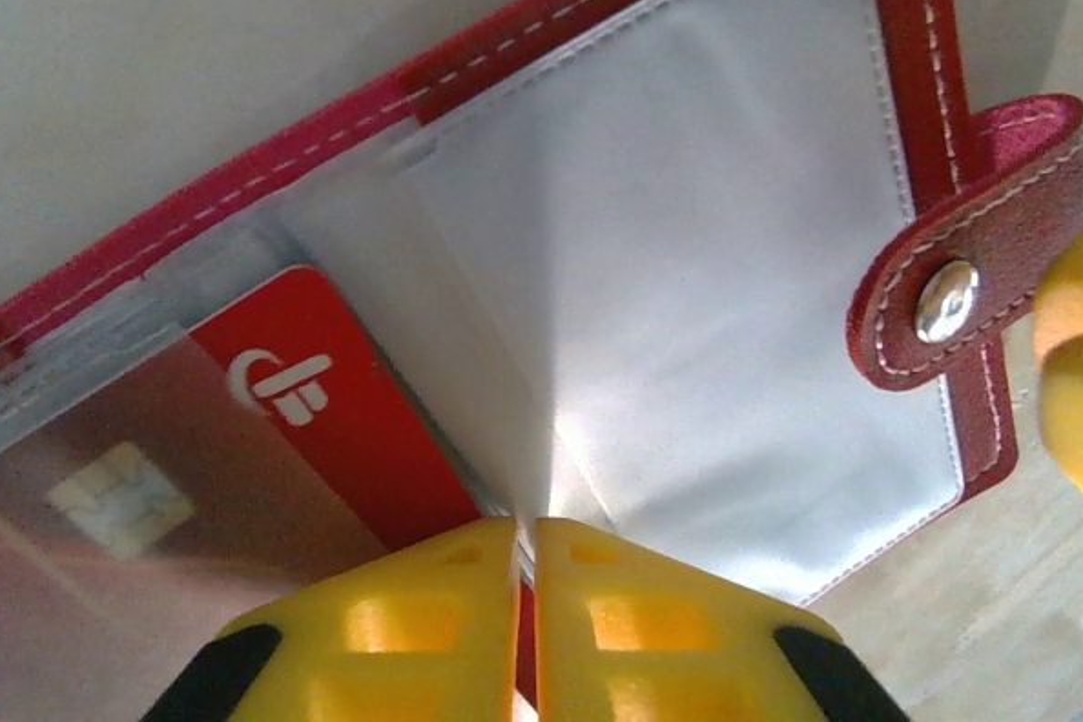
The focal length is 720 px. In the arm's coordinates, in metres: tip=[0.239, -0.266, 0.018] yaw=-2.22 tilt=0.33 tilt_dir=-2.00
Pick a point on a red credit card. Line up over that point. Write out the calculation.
Red credit card: at (323, 422)
Spot straight below the gripper: (514, 525)
Gap right in the picture ≈ -0.024 m
Gap up in the picture ≈ 0.023 m
Picture right, in the arm's axes = (cos(yaw), sin(yaw)) = (cos(-2.22), sin(-2.22)) = (-0.605, -0.797)
Picture up, in the arm's axes = (-sin(yaw), cos(yaw)) = (0.797, -0.605)
Move = gap right × picture right + gap up × picture up = -0.024 × (-0.605, -0.797) + 0.023 × (0.797, -0.605) = (0.033, 0.005) m
Goal = tip + move = (0.239, -0.266) + (0.033, 0.005) = (0.272, -0.261) m
Length of the move = √(0.033² + 0.005²) = 0.033 m
Lined up to begin with (within 0.02 m)? 0.033 ≥ 0.02, so no
